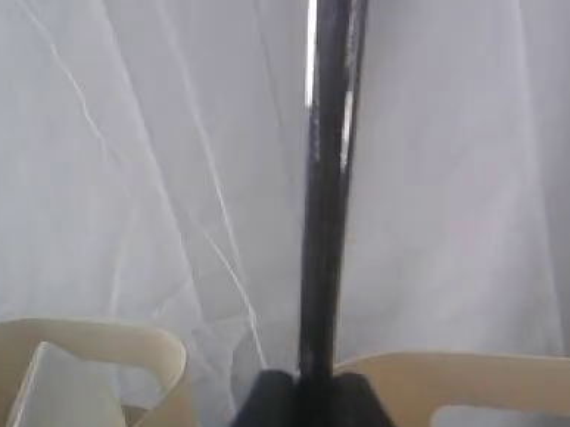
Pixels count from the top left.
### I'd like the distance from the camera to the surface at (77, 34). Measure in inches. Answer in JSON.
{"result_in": 19.2}

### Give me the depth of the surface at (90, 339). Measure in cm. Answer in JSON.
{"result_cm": 41.7}

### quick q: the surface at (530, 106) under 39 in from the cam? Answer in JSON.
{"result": true}

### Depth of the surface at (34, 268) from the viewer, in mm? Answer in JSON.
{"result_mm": 597}

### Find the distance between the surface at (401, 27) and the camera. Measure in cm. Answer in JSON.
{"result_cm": 40.8}

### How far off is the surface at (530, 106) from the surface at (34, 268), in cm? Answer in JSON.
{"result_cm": 40.5}

